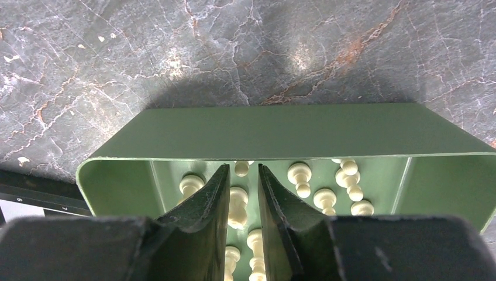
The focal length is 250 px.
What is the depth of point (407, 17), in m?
0.125
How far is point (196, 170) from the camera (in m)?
0.177
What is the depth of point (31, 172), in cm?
18.7
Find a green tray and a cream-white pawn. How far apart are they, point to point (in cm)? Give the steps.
Green tray: pixel (427, 165), depth ≈ 14.8 cm
Cream-white pawn: pixel (298, 171), depth ≈ 16.7 cm
Gap across the image ≈ 7.4 cm
Depth gap = 16.7 - 14.8 = 1.9 cm
Total distance = sqrt(gap across the image^2 + depth gap^2) = sqrt(7.4^2 + 1.9^2) = 7.6 cm
